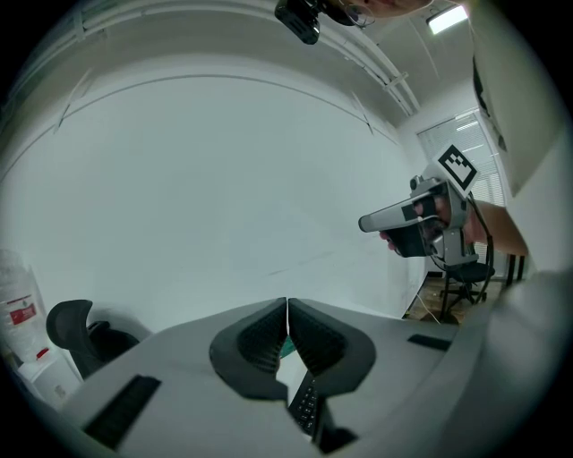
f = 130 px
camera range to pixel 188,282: 14.8 inches.
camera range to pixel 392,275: 35.5 inches.
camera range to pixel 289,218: 21.7 inches.
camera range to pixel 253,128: 20.0 inches.
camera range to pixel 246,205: 18.9 inches.
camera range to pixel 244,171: 19.0 inches.
